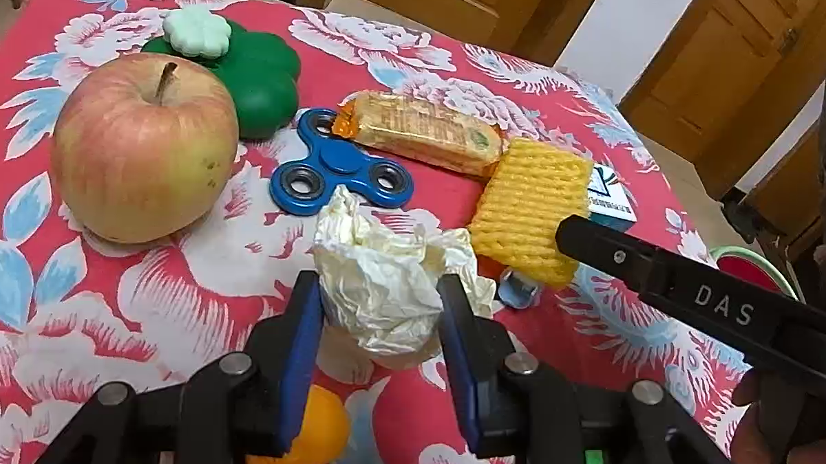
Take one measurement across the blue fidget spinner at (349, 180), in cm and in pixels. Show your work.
True size ≈ 5.4 cm
Opposite edges: (303, 158), (402, 206)
Size in the image = √((402 − 303)² + (206 − 158)²) = 110 px
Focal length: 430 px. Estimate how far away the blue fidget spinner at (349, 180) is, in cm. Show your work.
Distance = focal length × true size ÷ size in the image = 430 × 5.4 ÷ 110 = 21.1 cm
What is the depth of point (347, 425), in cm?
11.9
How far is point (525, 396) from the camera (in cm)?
6.9
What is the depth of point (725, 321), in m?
0.08
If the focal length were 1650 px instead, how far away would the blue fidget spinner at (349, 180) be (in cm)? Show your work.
Distance = focal length × true size ÷ size in the image = 1650 × 5.4 ÷ 110 = 81.0 cm
